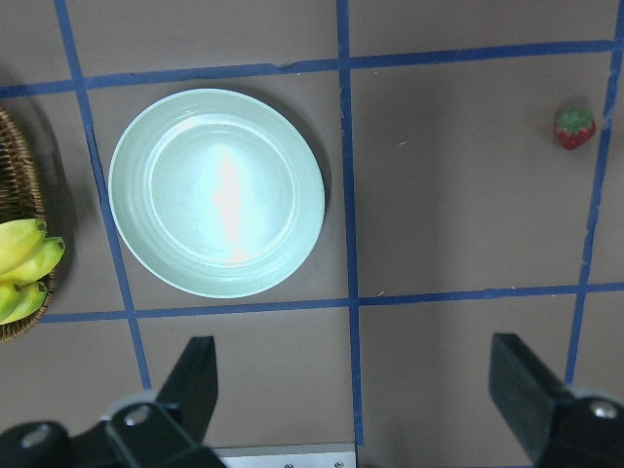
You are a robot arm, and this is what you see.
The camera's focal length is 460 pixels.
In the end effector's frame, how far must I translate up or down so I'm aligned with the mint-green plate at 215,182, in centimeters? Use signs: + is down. -2.8
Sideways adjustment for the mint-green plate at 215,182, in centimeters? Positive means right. -11.6
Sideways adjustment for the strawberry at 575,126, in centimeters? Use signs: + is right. 20.2
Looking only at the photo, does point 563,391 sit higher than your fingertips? no
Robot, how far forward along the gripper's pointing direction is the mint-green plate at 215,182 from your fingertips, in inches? 11.0
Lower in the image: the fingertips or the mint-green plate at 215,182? the fingertips
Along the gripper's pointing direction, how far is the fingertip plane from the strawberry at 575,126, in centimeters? 25.8
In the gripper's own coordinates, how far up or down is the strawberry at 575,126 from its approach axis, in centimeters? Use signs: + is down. -8.0
